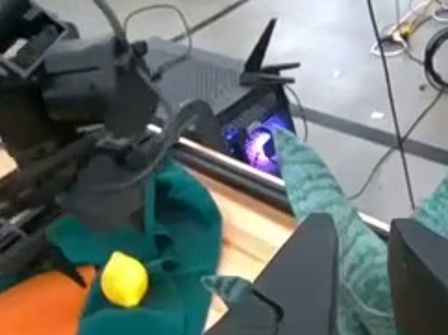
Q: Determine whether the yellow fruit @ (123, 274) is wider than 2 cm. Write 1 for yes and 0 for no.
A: 1
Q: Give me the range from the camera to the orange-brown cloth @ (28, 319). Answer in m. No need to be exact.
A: 0.59 m
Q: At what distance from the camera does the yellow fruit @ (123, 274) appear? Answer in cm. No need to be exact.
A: 58 cm
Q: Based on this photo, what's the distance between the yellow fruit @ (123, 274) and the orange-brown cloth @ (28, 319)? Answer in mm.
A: 108 mm
